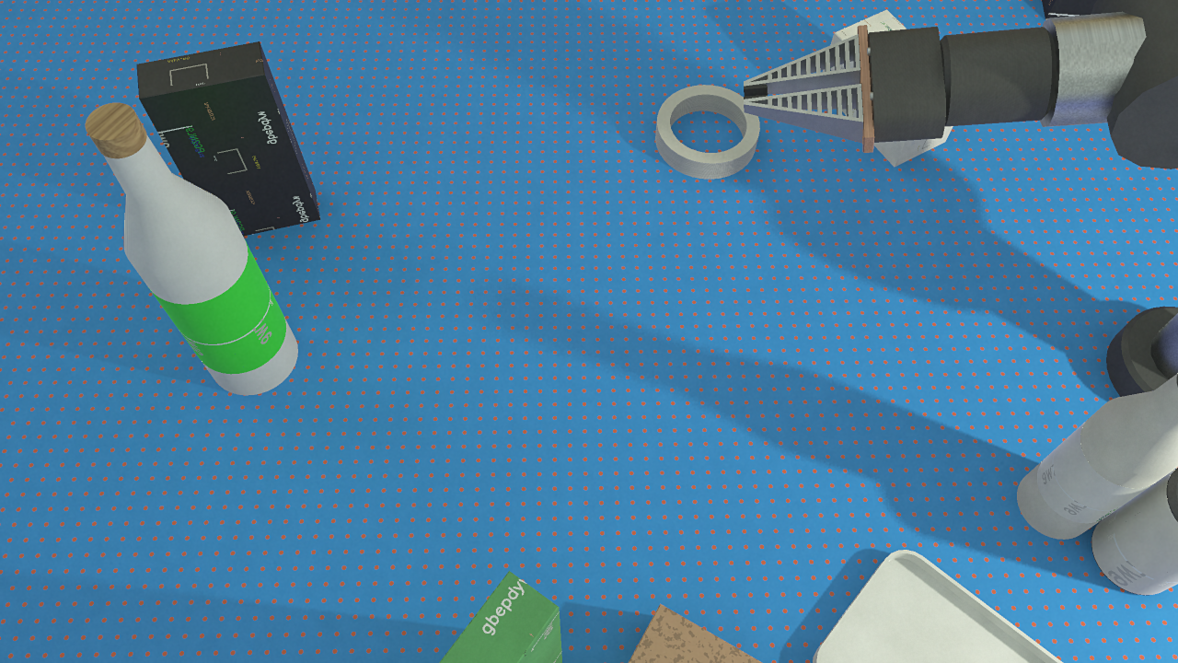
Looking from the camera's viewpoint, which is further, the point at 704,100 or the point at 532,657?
the point at 704,100

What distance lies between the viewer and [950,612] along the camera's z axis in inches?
29.22

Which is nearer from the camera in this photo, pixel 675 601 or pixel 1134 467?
pixel 1134 467

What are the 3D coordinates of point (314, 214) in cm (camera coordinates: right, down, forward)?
(-25.9, -11.0, 91.2)

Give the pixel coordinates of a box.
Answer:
(231, 134)

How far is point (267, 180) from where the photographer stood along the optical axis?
856mm

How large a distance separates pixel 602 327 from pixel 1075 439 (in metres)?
0.387

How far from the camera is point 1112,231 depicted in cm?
92.6

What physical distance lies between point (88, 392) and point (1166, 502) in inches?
33.29

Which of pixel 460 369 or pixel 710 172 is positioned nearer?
pixel 460 369

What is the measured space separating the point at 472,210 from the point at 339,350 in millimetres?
188

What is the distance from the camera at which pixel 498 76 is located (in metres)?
1.016

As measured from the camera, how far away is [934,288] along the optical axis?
89.2cm

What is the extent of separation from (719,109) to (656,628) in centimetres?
53.4

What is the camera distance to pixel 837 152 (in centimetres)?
97.1

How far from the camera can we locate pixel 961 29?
1.059 meters

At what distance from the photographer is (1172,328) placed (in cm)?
79.4

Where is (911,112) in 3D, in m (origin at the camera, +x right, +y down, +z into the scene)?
(0.187, -0.127, 0.562)
